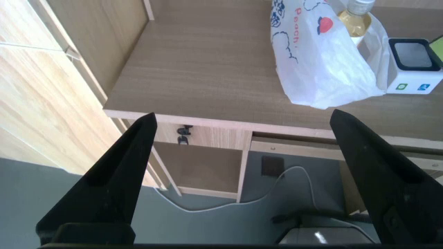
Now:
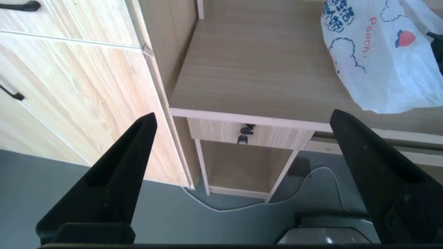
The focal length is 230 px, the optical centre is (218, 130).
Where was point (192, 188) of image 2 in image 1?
[164, 189]
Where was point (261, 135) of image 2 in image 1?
[202, 135]
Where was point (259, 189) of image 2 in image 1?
[228, 189]
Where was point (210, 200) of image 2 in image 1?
[182, 201]
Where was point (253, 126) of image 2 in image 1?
[190, 127]
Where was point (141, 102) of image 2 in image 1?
[83, 104]
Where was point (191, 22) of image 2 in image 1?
[140, 23]
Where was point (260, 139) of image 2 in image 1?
[203, 139]
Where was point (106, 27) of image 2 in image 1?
[22, 30]
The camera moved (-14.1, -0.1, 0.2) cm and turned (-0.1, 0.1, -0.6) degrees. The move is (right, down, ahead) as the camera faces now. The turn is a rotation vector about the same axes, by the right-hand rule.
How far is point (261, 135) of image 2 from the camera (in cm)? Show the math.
Same point in image 1: (202, 135)
Lens distortion: small
Without the rotation = (202, 135) rotated by (0.1, -0.1, 0.6) degrees = (202, 134)
Shift in x = 202 - 261 = -59 px
Pixels from centre = 202 - 218 = -16 px
Depth = (focal length * move right - pixels from centre * move ahead) / shift = (230 * (-14.1) - (-16) * 0.2) / (-59) = (-3243 - (-3.2)) / (-59) = -3239.8 / (-59) = 54.9 cm
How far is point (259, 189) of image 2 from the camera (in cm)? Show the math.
Same point in image 1: (228, 189)
Lens distortion: small
Without the rotation = (228, 189) rotated by (0.1, -0.1, 0.6) degrees = (227, 189)
Shift in x = 227 - 259 = -32 px
Pixels from centre = 227 - 218 = 9 px
Depth = (focal length * move right - pixels from centre * move ahead) / shift = (230 * (-14.1) - 9 * 0.2) / (-32) = (-3243 - 1.8) / (-32) = -3244.8 / (-32) = 101.4 cm
